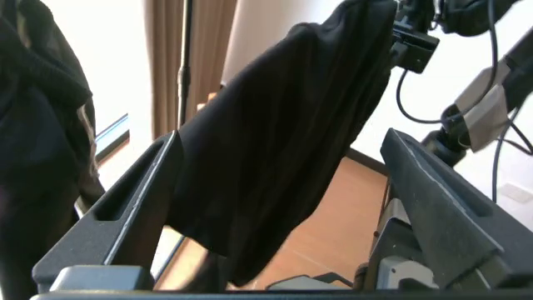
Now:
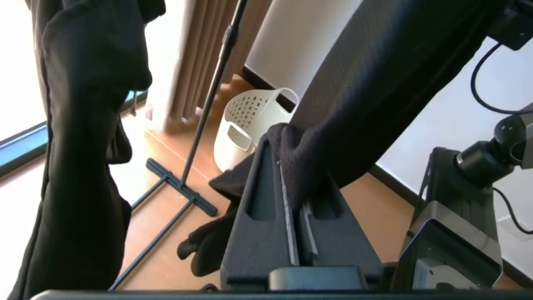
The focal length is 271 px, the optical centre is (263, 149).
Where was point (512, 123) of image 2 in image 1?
[453, 114]
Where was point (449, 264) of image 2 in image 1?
[414, 259]
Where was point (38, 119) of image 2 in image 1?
hidden
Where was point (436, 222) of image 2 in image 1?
[398, 219]
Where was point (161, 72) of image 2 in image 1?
[137, 109]
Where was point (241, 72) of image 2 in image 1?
[219, 89]
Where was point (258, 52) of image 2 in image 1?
[232, 67]
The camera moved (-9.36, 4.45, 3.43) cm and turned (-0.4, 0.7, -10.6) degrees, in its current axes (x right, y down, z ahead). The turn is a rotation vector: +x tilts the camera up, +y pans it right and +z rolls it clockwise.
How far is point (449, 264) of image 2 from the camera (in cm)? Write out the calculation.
Same point in image 1: (414, 259)
Lens distortion: small
Without the rotation = (414, 259) rotated by (0.4, -0.7, 10.6) degrees = (387, 281)
Disparity in x = 387 - 449 = -62 px
Pixels from centre = 387 - 263 = 124 px
Depth = (focal length · move right - pixels from centre · move ahead) / disparity = (271 · (-9.36) - 124 · 3.43) / (-62) = (-2536.56 - 425.32) / (-62) = -2961.88 / (-62) = 47.8 cm
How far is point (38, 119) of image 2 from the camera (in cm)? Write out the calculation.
Same point in image 1: hidden, so can't triangulate
Depth by eye ≈ 114.6 cm
